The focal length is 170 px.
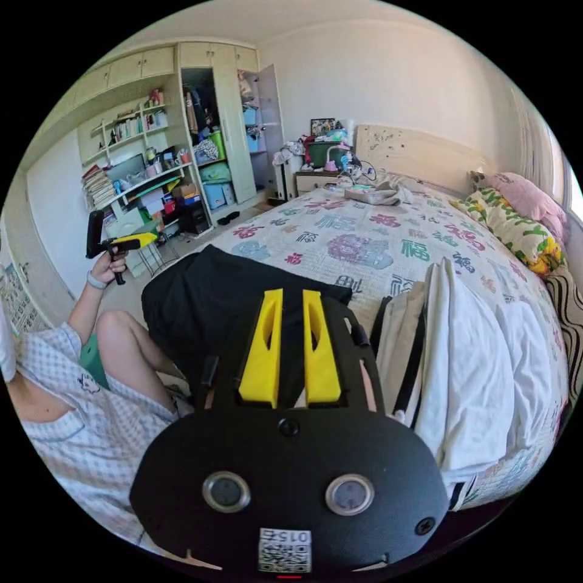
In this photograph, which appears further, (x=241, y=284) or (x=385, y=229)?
(x=385, y=229)

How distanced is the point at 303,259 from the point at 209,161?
222.0 centimetres

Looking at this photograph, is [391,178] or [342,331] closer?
[342,331]

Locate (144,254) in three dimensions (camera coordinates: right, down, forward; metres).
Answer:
(-1.597, -0.443, 1.444)

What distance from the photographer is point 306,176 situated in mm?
1646

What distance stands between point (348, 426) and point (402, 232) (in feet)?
2.194

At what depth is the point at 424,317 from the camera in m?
0.184

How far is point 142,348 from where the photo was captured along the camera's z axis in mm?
407

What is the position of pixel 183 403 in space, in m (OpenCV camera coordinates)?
(-0.424, 0.431, 0.521)

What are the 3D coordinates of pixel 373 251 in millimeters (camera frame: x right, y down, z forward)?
(241, -124, 446)

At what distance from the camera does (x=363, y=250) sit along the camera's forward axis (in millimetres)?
456

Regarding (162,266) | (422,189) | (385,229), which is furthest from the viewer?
(162,266)

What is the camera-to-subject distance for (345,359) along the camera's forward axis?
2.76 inches

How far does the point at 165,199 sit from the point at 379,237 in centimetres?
246.4

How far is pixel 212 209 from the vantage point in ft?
7.020

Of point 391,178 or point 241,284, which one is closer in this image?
point 241,284

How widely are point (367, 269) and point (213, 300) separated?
374 millimetres

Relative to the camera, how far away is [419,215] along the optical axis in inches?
25.53

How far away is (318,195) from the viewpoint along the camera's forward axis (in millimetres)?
968

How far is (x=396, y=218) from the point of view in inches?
24.47

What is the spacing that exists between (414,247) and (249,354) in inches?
22.88

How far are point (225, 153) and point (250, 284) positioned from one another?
2.383 meters

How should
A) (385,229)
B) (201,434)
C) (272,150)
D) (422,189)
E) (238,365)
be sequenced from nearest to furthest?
(201,434) → (238,365) → (385,229) → (422,189) → (272,150)
